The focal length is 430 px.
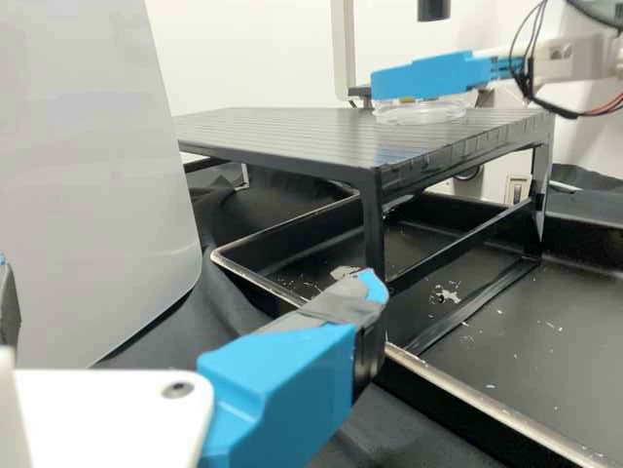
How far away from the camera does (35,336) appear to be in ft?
0.97

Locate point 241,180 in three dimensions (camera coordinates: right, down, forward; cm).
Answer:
(-12.7, -10.3, 81.6)

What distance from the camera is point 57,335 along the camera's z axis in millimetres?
309

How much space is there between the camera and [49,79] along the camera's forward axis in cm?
28.7

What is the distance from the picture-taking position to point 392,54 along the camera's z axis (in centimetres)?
84.6

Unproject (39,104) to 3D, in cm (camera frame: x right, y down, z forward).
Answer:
(-17.2, -8.3, 28.2)

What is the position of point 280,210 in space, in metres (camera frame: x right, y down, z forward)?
(-0.043, -0.038, 0.654)

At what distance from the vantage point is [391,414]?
0.27m

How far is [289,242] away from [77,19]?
0.27 m

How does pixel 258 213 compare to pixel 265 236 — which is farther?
pixel 258 213

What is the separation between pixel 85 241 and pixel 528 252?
403 millimetres

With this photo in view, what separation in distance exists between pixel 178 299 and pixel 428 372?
0.845 ft

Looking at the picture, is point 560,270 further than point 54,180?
Yes

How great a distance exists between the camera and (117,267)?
1.142 ft

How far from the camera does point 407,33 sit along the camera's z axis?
0.81 meters

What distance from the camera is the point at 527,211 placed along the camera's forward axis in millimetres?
417

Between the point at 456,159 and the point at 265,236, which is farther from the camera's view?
the point at 265,236

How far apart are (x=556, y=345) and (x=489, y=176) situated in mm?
318

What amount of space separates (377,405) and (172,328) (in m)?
0.19

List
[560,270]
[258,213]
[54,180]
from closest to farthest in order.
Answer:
1. [54,180]
2. [560,270]
3. [258,213]

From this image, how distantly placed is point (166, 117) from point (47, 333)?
0.639 ft

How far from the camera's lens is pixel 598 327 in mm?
333

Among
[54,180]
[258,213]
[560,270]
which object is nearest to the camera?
[54,180]
